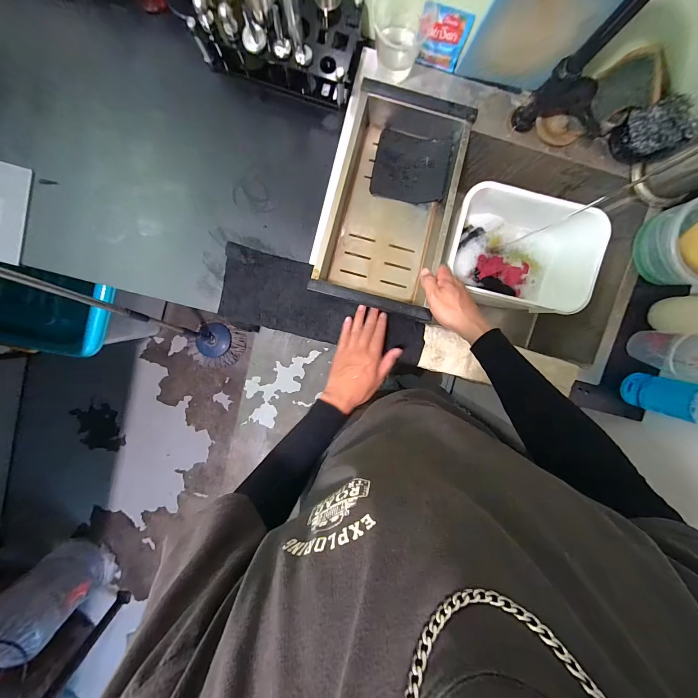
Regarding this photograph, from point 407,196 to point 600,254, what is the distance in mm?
367

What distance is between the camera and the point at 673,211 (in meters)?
0.502

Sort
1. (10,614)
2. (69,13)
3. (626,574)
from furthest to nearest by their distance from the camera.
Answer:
(10,614) > (69,13) > (626,574)

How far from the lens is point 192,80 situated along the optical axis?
514 millimetres

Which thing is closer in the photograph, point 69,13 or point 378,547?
point 378,547

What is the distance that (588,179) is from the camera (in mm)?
564

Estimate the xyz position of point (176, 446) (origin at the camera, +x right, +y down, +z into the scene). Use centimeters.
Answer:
(-88.0, 49.7, 151.6)

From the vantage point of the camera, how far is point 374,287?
0.529 m

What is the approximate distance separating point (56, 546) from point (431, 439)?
2039 mm

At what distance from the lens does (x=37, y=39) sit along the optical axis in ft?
1.621

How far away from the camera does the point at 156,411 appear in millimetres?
1480

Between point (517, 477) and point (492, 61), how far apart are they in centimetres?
59.2

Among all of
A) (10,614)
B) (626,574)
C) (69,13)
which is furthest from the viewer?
(10,614)

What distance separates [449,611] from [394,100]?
26.19 inches

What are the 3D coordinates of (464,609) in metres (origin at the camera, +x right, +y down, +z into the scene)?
(0.060, 0.136, 0.155)

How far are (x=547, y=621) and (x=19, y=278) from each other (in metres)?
0.959

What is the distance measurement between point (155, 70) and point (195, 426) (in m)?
1.391

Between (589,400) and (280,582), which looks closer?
(280,582)

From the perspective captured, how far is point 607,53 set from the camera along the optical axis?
438 mm

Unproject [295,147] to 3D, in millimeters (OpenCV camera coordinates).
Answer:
(-94, -354, 523)

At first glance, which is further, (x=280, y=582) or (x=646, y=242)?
(x=646, y=242)

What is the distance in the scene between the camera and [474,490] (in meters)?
0.242

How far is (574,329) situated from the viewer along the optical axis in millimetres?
626
